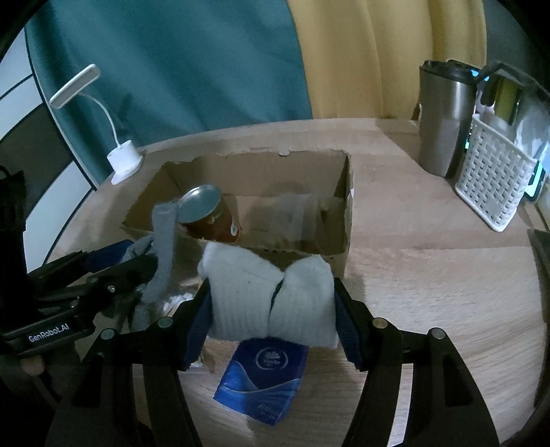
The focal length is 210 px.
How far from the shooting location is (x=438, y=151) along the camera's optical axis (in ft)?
0.70

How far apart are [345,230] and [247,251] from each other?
0.07 meters

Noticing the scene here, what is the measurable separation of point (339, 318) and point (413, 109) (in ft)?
1.67

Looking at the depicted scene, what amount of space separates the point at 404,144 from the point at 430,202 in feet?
0.49

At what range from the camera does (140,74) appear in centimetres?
35.5

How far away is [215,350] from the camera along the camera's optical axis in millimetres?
163

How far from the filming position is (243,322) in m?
0.10

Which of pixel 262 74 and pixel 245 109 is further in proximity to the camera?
pixel 245 109

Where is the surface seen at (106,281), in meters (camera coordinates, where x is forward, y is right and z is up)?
(0.101, -0.106, -0.036)

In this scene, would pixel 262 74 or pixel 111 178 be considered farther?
pixel 111 178

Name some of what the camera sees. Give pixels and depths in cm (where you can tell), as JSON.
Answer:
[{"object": "wooden table", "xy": [430, 275], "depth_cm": 16.1}, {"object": "white plastic basket", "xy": [495, 186]}, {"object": "open cardboard box", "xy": [344, 220]}, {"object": "blue tissue pack", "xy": [265, 382], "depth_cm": 12.7}, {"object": "white folded glove", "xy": [272, 296], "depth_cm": 10.5}, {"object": "steel tumbler", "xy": [443, 120]}]

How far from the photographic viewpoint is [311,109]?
1.385ft

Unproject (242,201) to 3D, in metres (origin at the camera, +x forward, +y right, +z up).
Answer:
(0.282, -0.041, 0.032)

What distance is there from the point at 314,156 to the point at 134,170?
0.47m

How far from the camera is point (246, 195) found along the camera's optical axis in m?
0.28

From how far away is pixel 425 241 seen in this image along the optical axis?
0.609ft

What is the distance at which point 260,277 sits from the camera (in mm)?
111
